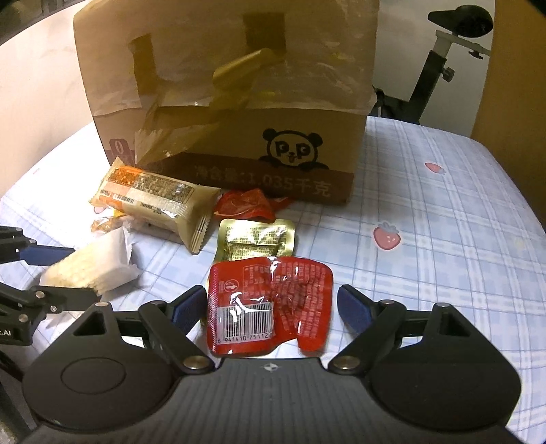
### Which is the closer of the two, the crumpled red packet at pixel x=246, y=203 or the point at x=279, y=310?
The point at x=279, y=310

### Which is the closer of the two, the green-gold packet at pixel x=256, y=239 or the point at x=304, y=338?
The point at x=304, y=338

### Which is the closer of the two, the exercise bike at pixel x=444, y=51 or the point at x=308, y=267?
The point at x=308, y=267

### Which is the closer of the two, the point at x=169, y=288 or the point at x=143, y=390?
The point at x=143, y=390

### Estimate depth: the point at x=73, y=315. Use cm.
About 14.8 cm

### How far is the point at x=279, y=310 located from the point at x=308, y=267, in cm?
About 3.7 cm

